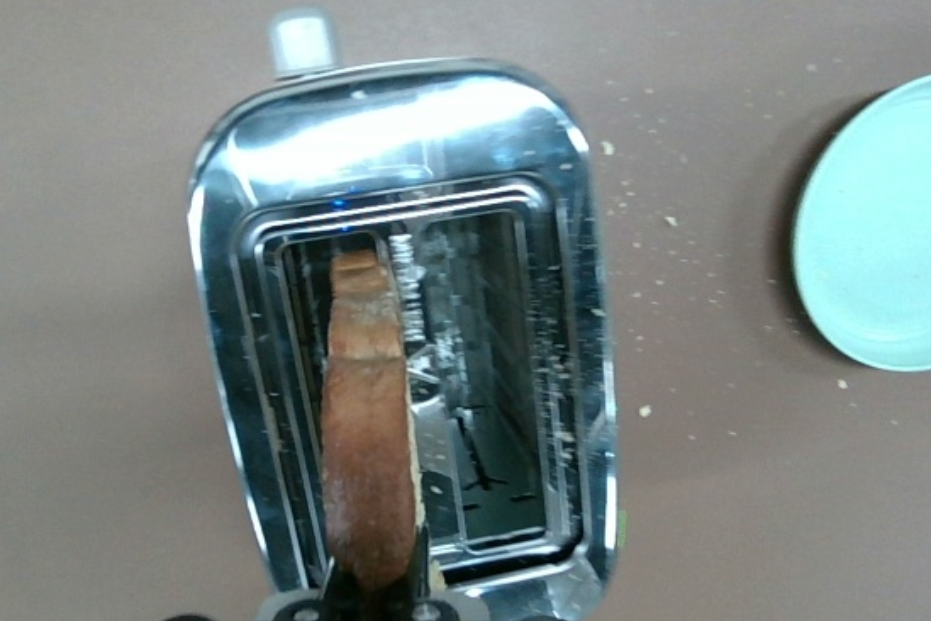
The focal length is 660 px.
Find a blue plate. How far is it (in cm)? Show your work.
Pixel: (879, 212)
Edge pixels: (876, 100), (876, 365)
Apparent size = 365 − 100 = 265 px
Actual size ≈ 17.9 cm
Distance from the camera = focal length × actual size ÷ apparent size = 660 × 17.9 ÷ 265 = 44.6 cm
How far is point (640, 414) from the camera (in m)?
0.463
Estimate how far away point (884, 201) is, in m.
0.439
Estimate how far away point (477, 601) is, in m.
0.129
